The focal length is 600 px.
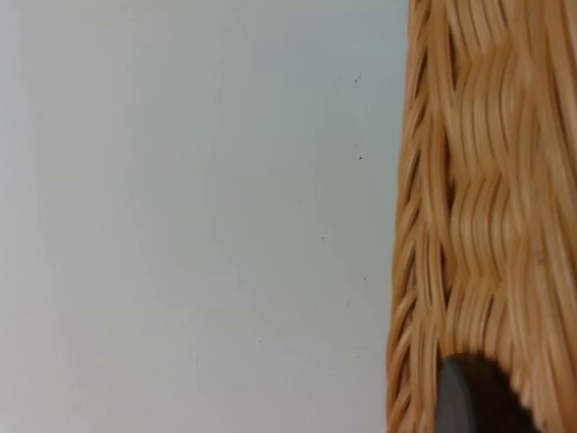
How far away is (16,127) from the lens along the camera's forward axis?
0.253 m

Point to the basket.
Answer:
(488, 174)

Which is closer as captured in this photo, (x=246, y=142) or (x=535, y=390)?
(x=535, y=390)

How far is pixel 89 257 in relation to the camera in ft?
0.813

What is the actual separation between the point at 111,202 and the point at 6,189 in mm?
41

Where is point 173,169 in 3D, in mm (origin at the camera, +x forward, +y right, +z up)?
(266, -51, 21)

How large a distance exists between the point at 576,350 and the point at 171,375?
0.611 feet

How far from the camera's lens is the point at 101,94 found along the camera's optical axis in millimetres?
267

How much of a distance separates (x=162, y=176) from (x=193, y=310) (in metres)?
0.061

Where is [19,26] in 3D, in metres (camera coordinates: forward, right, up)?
(0.264, -0.117, 0.083)

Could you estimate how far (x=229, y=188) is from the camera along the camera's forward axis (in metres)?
0.271

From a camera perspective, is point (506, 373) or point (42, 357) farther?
point (42, 357)

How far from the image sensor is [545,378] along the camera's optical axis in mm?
90

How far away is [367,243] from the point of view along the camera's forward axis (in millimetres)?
279

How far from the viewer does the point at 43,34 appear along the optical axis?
26.6 cm

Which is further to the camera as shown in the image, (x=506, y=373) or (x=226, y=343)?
(x=226, y=343)

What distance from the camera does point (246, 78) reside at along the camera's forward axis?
11.28 inches

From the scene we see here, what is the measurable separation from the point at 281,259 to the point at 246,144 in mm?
56
